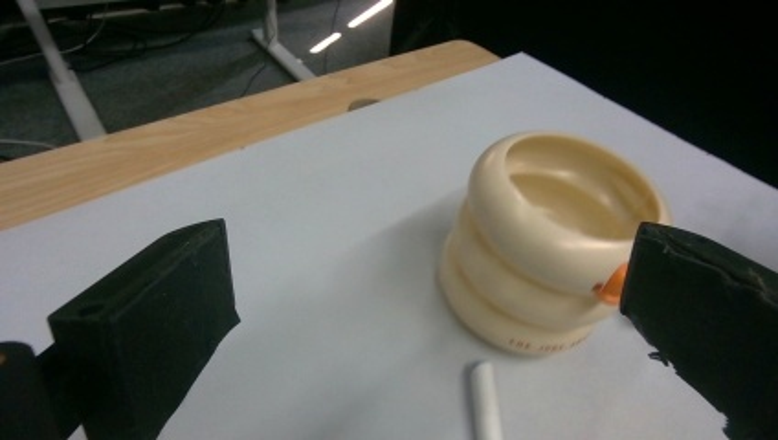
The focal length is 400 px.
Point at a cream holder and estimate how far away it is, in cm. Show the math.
Position in the image: (560, 200)
Opposite edges: (483, 335), (600, 147)
Size in the image = sqrt((600 - 483)^2 + (335 - 147)^2) = 221 px
True size: about 12.5 cm
Depth = focal length * true size / size in the image = 400 * 12.5 / 221 = 22.6 cm
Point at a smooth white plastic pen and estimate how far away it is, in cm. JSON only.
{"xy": [485, 407], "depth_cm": 21.0}
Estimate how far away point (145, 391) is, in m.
0.062
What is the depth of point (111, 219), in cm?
26.2
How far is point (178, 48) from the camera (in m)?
1.619
